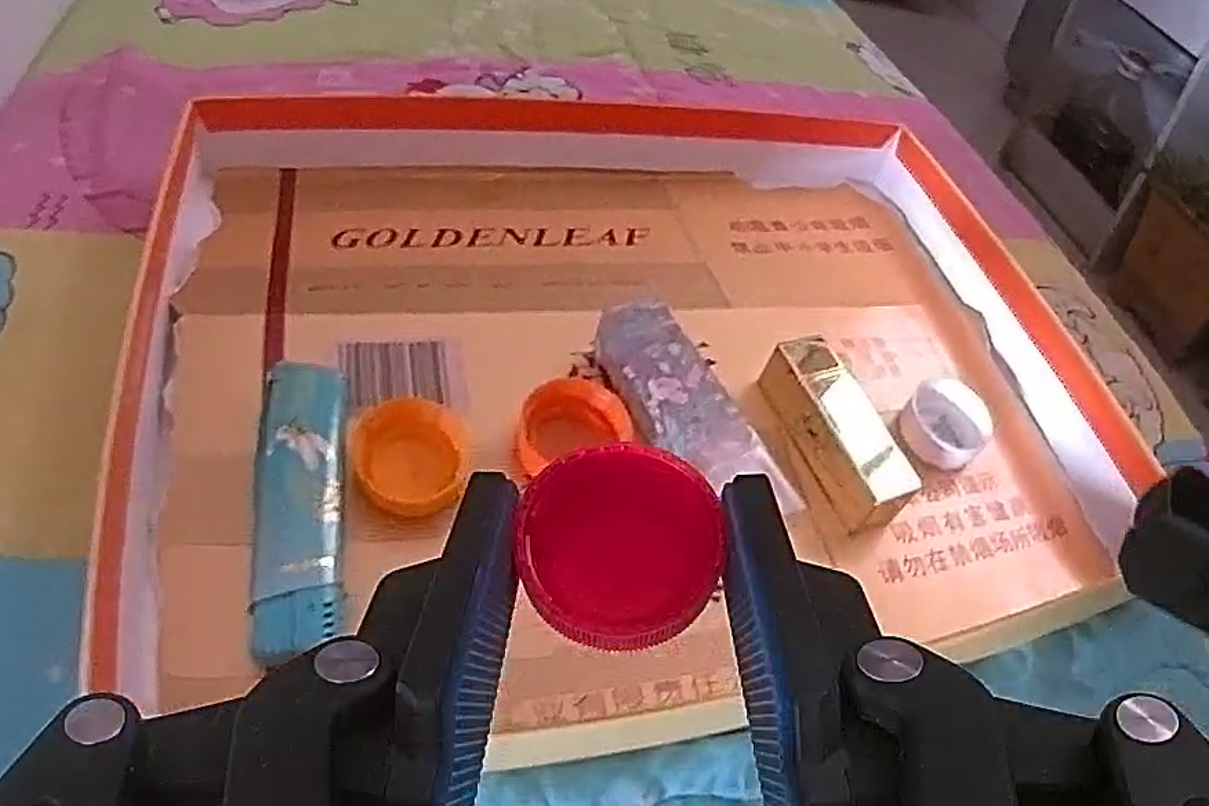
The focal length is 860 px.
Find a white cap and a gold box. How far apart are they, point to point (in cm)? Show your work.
White cap: pixel (944, 425), depth ≈ 26.7 cm
Gold box: pixel (814, 394), depth ≈ 24.6 cm
Gap in the image plane ≈ 5.2 cm
Depth gap = 26.7 - 24.6 = 2.1 cm
Distance = √(gap in the image plane² + depth gap²) = √(5.2² + 2.1²) = 5.6 cm
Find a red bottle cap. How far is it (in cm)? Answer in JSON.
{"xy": [623, 530], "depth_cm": 12.0}
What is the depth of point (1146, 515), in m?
0.151
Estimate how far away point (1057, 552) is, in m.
0.241
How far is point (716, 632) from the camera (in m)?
0.204
